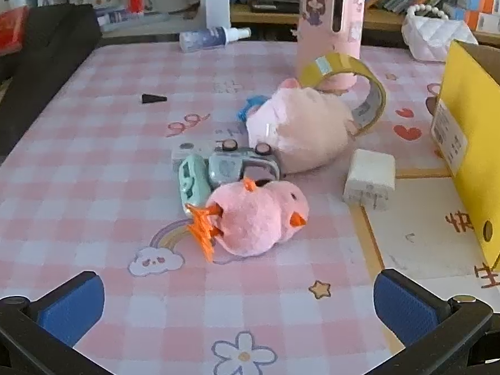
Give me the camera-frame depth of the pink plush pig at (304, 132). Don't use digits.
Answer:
Thirty-five centimetres
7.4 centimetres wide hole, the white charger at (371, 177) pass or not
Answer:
Yes
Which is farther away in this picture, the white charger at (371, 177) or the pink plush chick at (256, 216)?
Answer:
The white charger
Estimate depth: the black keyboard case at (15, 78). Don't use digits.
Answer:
Fifty-two centimetres
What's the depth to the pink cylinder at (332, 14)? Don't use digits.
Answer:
Forty-seven centimetres
